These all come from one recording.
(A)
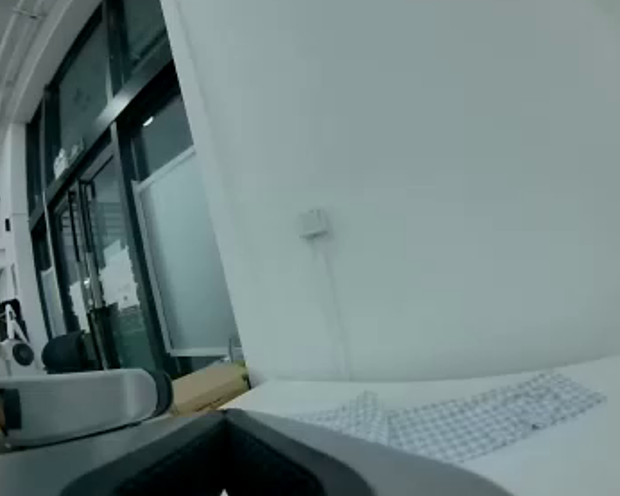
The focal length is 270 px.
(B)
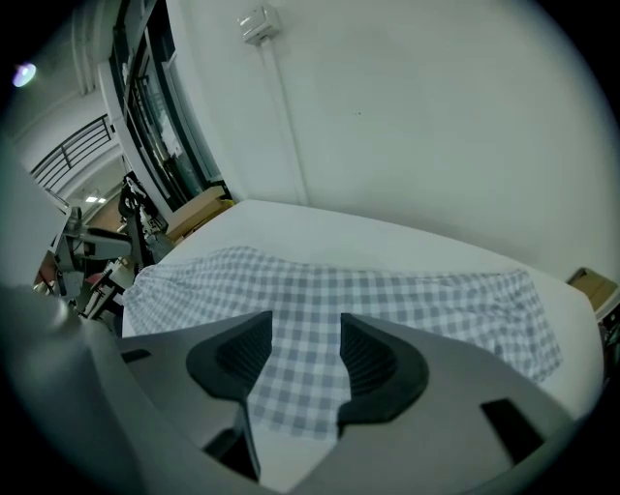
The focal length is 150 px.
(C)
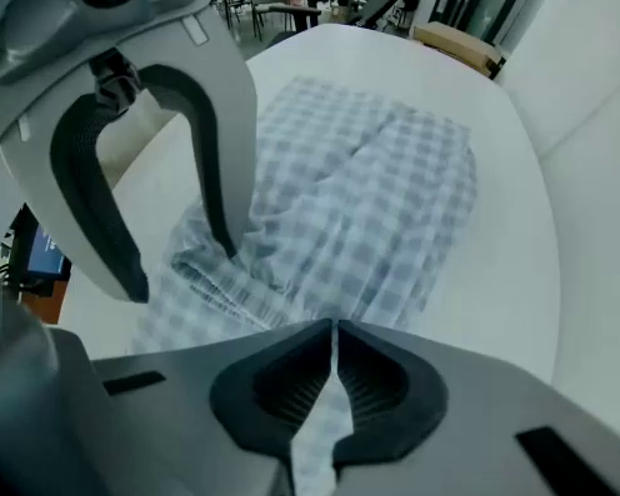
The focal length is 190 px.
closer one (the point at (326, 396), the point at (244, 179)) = the point at (244, 179)
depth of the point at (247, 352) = 69 mm
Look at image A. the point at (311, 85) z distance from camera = 878 mm
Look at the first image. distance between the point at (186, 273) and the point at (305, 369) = 1006 mm
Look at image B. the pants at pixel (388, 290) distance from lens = 167 mm
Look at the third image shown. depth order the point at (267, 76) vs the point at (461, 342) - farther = the point at (267, 76)
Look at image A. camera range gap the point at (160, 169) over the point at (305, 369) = 696 mm
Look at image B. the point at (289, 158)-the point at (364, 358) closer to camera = the point at (364, 358)
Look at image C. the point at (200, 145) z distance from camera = 68 mm
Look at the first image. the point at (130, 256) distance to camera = 1551 mm
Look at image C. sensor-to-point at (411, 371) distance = 52 mm
